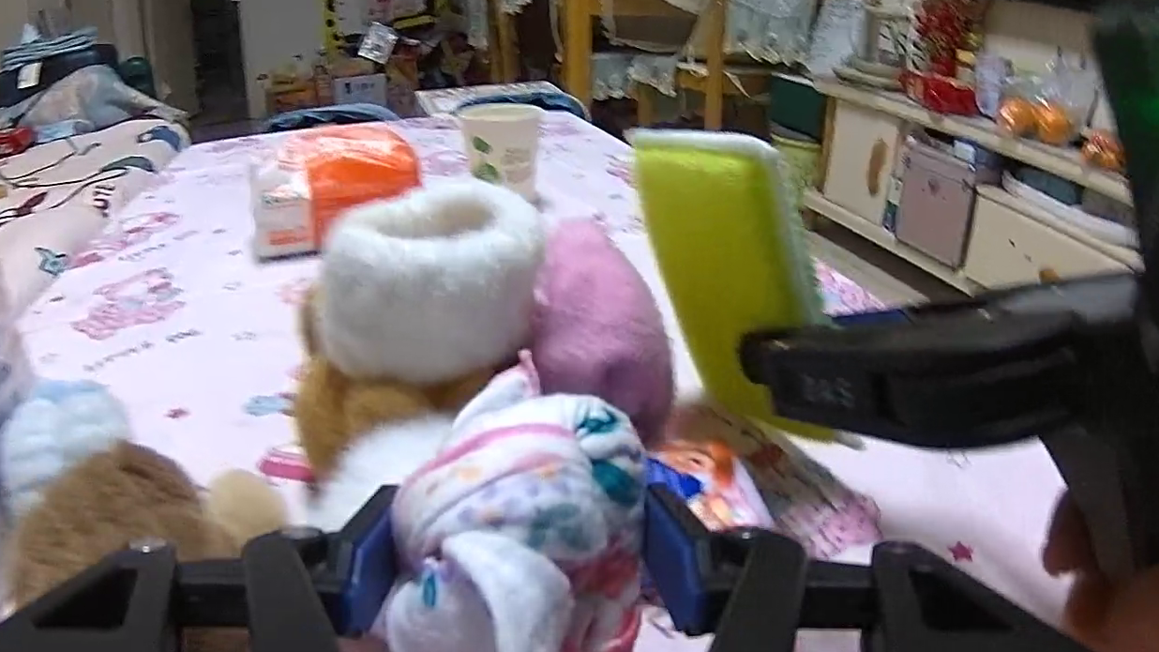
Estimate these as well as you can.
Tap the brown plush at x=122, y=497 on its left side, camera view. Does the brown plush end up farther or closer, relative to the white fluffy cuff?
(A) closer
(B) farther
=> A
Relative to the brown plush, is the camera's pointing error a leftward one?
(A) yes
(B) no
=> B
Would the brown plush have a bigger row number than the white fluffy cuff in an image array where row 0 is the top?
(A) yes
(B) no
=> A
